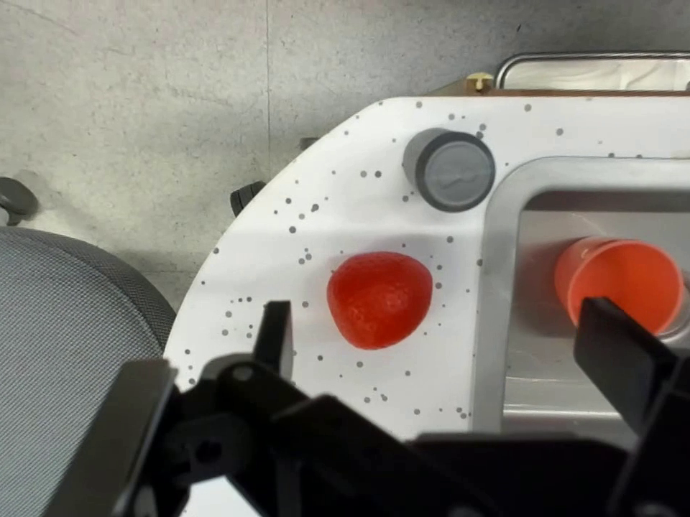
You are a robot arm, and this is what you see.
In the actual world, the orange-red cup near (628, 287) is how far from the grey cylinder near (459, 172)? Answer in m. Leave out the unit.
0.168
Tell me if the red fruit toy is wider than 0.059 m.
no
How far is the sink near (491, 344) to the red fruit toy near (381, 300)? Answer in m. Leave out the unit.
0.068
Order the grey cylinder and the red fruit toy by distance to the camera: which is closest?
grey cylinder
